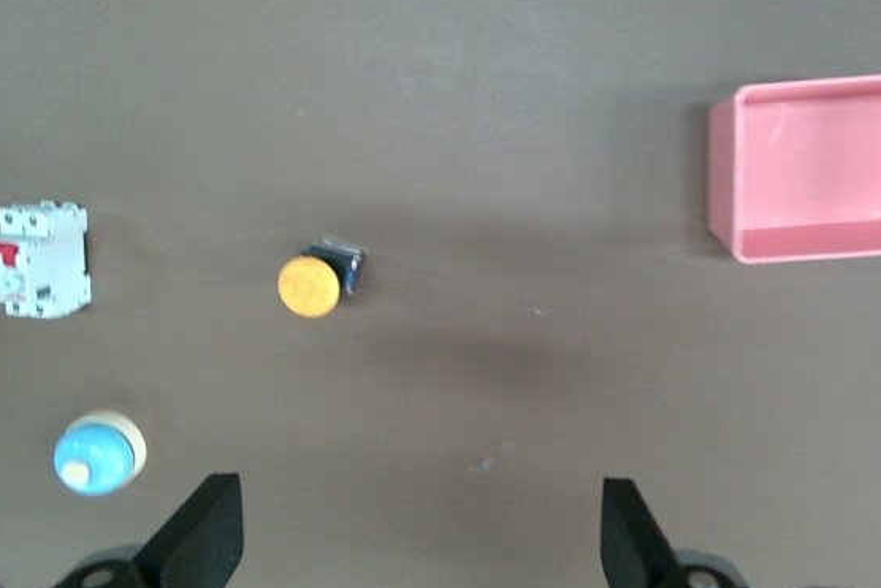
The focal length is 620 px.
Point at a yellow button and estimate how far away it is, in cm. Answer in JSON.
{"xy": [308, 282], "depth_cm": 39.4}
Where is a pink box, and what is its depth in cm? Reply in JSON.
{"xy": [835, 165], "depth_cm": 43.4}
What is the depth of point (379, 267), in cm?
46.7
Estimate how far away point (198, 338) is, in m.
0.486
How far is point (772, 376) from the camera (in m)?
0.472
